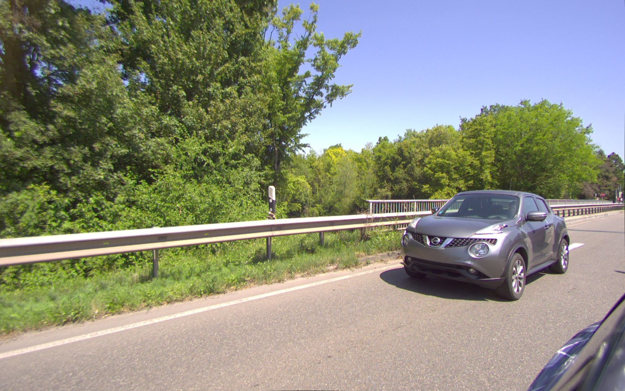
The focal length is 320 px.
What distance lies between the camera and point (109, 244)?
419 centimetres

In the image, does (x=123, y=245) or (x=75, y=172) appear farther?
(x=75, y=172)

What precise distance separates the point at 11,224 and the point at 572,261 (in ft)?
37.1

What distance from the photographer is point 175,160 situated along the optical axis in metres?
8.38

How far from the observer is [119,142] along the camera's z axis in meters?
7.60

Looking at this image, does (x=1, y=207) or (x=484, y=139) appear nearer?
(x=1, y=207)

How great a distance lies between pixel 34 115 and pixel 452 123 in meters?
59.5

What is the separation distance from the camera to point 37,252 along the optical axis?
372 cm

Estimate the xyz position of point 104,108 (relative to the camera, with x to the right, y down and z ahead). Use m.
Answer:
(-4.25, -1.66, 6.76)

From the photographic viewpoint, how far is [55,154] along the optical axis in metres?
6.02

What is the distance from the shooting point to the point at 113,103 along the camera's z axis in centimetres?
693

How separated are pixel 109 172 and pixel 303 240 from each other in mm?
4678

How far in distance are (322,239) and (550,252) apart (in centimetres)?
411

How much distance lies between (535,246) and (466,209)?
1.80 metres

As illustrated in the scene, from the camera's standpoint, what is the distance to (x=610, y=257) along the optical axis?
759cm

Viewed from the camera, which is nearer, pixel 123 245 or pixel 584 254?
pixel 123 245

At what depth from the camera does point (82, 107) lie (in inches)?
243

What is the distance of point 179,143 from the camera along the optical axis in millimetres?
7318

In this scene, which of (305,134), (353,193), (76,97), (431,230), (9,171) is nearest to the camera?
(431,230)

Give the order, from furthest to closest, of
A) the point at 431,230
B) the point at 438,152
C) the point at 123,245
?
the point at 438,152 → the point at 431,230 → the point at 123,245

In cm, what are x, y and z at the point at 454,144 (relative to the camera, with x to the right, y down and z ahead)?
(1906, -586, 4203)

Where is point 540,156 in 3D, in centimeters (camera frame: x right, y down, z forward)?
(3059, -444, 4250)

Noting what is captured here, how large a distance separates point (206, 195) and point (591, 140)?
57.5m
